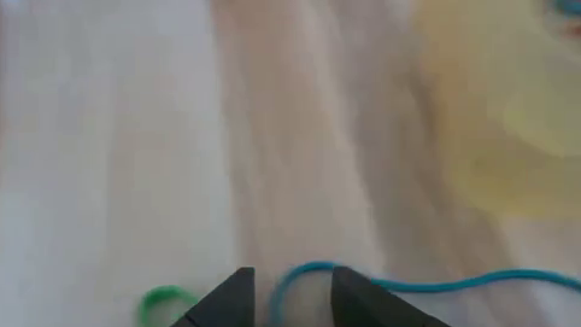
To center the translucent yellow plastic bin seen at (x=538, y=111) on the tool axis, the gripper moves 8 cm to the right and 4 cm up.
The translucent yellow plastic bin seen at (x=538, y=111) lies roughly 10 cm from the fingertips.
